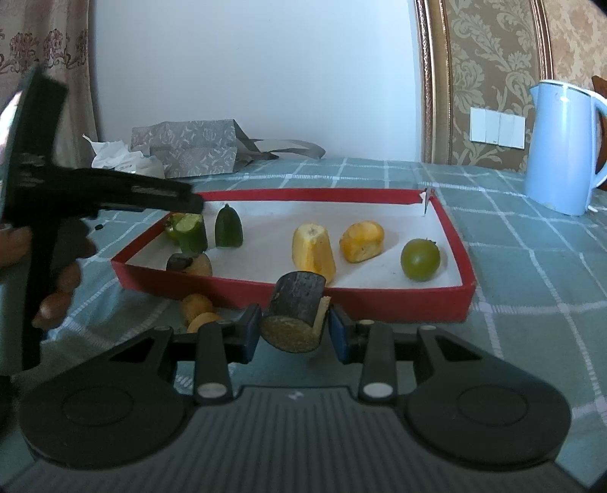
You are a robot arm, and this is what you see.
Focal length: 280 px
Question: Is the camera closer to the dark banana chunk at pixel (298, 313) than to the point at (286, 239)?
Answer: Yes

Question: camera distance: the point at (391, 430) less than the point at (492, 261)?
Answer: Yes

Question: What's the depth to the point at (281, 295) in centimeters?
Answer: Close to 13.3 cm.

